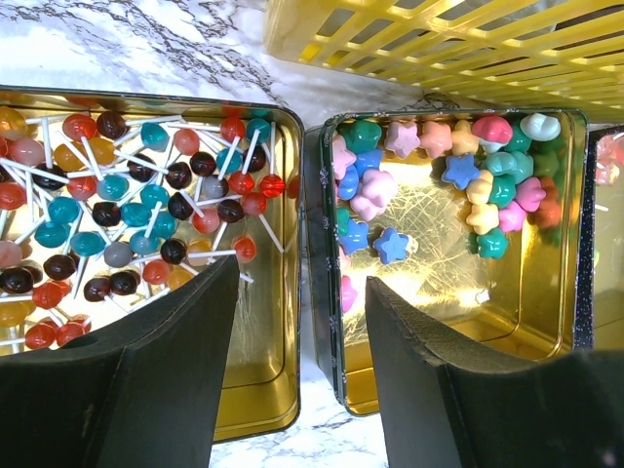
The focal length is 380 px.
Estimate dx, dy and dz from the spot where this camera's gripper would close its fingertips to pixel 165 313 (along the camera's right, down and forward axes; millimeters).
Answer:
(-30, 0, -56)

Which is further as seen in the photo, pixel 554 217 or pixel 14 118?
pixel 554 217

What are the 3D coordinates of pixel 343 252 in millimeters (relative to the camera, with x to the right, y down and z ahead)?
(18, 8, 242)

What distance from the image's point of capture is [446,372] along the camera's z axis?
0.211 ft

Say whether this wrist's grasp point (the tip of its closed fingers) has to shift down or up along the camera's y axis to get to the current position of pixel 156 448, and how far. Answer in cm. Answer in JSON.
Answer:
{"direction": "down", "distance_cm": 2.2}

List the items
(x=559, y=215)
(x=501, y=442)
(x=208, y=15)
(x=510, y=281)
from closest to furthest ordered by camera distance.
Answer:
(x=501, y=442) < (x=208, y=15) < (x=559, y=215) < (x=510, y=281)

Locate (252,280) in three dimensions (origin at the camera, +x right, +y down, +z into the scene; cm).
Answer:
(-3.9, 2.6, 23.9)

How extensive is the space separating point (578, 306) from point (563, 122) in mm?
125

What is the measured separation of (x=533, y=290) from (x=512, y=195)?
7.3cm

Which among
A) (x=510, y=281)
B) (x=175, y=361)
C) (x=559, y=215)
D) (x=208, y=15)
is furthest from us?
(x=510, y=281)

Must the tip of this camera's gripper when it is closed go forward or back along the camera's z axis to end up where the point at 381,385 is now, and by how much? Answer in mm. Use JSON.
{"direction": "back", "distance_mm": 32}

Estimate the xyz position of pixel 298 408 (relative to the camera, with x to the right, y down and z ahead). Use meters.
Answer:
(-0.009, 0.092, 0.208)

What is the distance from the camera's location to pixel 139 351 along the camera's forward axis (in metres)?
0.068

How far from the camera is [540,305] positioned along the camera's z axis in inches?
10.91

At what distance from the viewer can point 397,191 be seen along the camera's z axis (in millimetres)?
257

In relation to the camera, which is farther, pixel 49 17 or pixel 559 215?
pixel 559 215

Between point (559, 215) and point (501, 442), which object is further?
point (559, 215)

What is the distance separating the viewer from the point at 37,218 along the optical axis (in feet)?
0.660

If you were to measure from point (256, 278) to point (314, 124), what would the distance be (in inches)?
4.07

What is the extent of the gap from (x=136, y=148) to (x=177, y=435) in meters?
0.166

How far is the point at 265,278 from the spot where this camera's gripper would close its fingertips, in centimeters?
9.9

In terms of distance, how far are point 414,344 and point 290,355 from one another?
0.563ft

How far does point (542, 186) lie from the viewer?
0.264 m

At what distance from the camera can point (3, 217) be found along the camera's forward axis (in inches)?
7.60

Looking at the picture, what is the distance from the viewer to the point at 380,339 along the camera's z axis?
0.385 ft

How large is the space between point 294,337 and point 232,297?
0.081m

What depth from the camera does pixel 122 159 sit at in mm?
203
